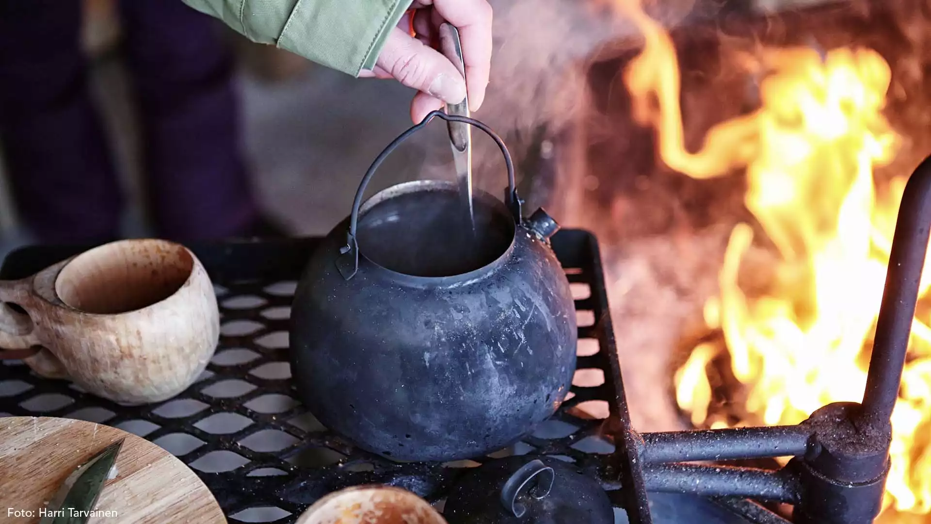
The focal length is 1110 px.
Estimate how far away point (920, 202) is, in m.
0.644
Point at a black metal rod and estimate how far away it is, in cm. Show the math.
Pixel: (724, 444)
Endpoints: (644, 448), (806, 440)
Apparent size = sqrt((806 - 644)^2 + (448 - 440)^2) = 162 px
Real size: about 10.6 cm
Distance = focal length * real size / apparent size = 1110 * 10.6 / 162 = 72.6 cm
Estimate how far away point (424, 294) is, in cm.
68.5
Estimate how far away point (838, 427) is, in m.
0.722
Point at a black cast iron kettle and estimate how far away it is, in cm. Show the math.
Pixel: (433, 321)
Endpoints: (374, 452), (505, 147)
Apparent size = sqrt((505 - 374)^2 + (452 - 147)^2) = 332 px
Real size: about 20.9 cm
Distance = focal length * real size / apparent size = 1110 * 20.9 / 332 = 69.9 cm
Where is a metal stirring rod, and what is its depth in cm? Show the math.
Pixel: (460, 128)
Endpoints: (449, 24), (473, 232)
Apparent size = sqrt((473 - 449)^2 + (232 - 24)^2) = 209 px
Real size: about 14.3 cm
Distance = focal length * real size / apparent size = 1110 * 14.3 / 209 = 75.9 cm
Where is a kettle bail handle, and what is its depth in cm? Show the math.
Pixel: (357, 202)
Endpoints: (340, 250), (500, 138)
Apparent size = sqrt((500 - 340)^2 + (250 - 138)^2) = 195 px
Real size: about 12.4 cm
Distance = focal length * real size / apparent size = 1110 * 12.4 / 195 = 70.6 cm
